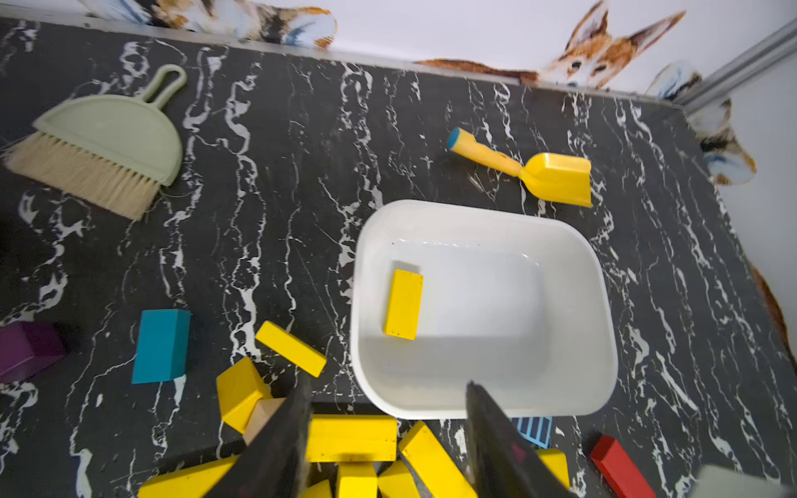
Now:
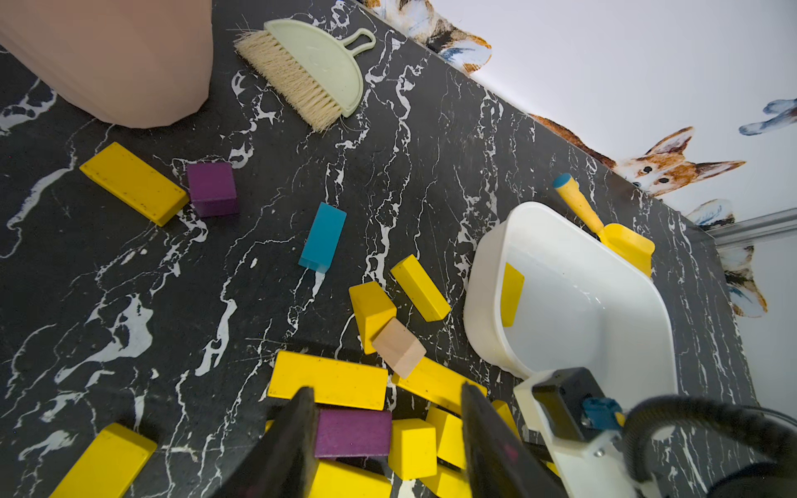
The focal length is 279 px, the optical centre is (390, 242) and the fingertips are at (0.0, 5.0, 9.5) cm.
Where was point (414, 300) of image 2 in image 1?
[293, 359]
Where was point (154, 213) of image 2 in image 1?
out of view
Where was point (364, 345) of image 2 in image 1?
[242, 434]
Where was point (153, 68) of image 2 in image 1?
out of view
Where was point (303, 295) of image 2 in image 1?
[165, 409]
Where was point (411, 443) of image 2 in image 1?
out of view
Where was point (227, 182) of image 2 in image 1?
[21, 345]
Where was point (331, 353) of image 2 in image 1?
[212, 454]
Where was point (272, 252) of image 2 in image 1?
[118, 378]
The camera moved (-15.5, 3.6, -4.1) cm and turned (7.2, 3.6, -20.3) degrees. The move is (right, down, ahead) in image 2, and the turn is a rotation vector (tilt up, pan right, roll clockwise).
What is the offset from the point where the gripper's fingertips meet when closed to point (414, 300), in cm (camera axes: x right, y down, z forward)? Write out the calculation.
Match in image 1: (293, 359)
Lens distortion: small
Without the rotation = (293, 359) rotated by (-7.2, -3.6, 20.3) degrees = (223, 357)
Shift in x = 223 − 414 = -191 px
Pixels from centre = 223 − 390 = -167 px
Depth = (focal length × move right − pixels from centre × move ahead) ÷ shift = (279 × (-15.5) − (-167) × (-4.1)) ÷ (-191) = (-4324.5 − 684.7) ÷ (-191) = -5009.2 ÷ (-191) = 26.2 cm
Right of the camera ≈ 2.3 cm
Down from the camera ≈ 5.1 cm
From the fingertips = (right, down, depth) − fingertips = (2.3, 5.1, 26.2) − (0.0, 5.0, 9.5) = (2.3, 0.1, 16.7) cm
Between the fingers? no
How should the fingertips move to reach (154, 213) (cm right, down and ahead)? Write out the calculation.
Match in image 1: out of view, so can't triangulate
Depth ≈ 20.2 cm
Right of the camera = (x − centre x) × depth ÷ focal length = (154 − 390) × 20.2 ÷ 279 = -17.1 cm
Down from the camera = (y − centre y) × depth ÷ focal length = (213 − 242) × 20.2 ÷ 279 = -2.1 cm
From the fingertips = (right, down, depth) − fingertips = (-17.1, -2.1, 20.2) − (0.0, 5.0, 9.5) = (-17.1, -7.1, 10.7) cm
Between the fingers? no
